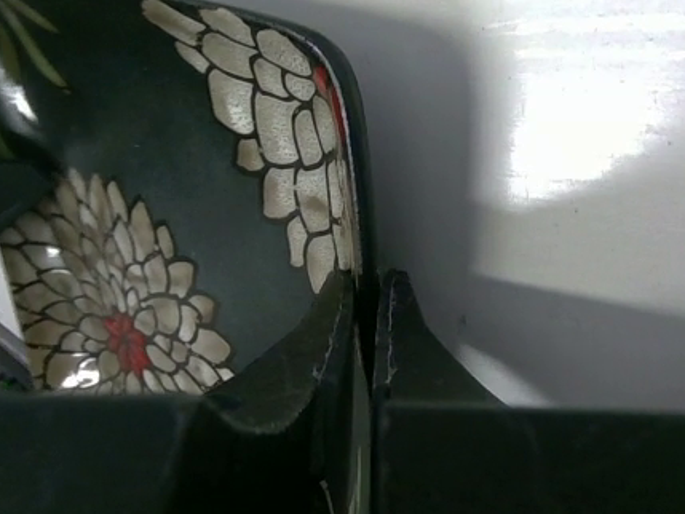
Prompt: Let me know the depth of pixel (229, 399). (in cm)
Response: 7.6

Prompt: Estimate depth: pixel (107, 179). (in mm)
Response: 214

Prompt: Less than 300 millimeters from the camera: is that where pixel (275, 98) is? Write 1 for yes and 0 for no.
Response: 1

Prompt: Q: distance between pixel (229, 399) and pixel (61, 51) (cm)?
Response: 16.0

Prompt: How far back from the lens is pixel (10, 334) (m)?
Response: 0.544

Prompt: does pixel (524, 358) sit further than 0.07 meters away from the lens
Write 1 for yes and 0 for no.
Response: 1

